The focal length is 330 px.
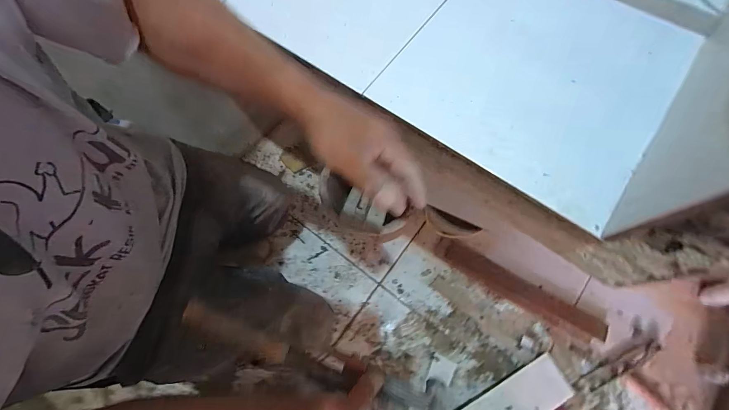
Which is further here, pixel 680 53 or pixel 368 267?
pixel 368 267

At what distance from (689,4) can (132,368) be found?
87.8 centimetres

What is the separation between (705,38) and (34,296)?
0.717 meters

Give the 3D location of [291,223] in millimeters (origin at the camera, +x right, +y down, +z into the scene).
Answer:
(-244, 61, 1101)

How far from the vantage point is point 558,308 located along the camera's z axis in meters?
0.983

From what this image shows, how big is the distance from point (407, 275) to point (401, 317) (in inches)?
5.05

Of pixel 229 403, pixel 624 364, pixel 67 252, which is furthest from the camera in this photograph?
pixel 624 364

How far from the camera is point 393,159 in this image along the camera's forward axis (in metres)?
0.311

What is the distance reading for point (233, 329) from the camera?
40.0cm

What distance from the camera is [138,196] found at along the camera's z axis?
35.1 cm

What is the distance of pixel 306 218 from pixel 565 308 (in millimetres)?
845

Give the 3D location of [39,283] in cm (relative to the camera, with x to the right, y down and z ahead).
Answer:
(-19.7, 4.7, 20.0)

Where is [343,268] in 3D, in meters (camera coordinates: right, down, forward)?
(-0.066, 0.203, 1.051)

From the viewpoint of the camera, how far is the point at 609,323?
0.975m

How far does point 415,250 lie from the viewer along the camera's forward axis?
1.049m

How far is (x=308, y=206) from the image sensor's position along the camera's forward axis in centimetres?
111.8

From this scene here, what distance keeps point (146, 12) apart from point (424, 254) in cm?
91.0

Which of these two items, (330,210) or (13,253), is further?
(330,210)

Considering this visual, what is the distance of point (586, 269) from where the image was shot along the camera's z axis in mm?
418

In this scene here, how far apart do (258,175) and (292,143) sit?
0.480 meters

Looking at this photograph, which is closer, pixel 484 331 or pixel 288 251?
pixel 484 331

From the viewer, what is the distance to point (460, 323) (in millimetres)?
978

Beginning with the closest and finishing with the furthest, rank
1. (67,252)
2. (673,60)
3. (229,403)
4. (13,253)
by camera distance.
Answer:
1. (13,253)
2. (67,252)
3. (229,403)
4. (673,60)
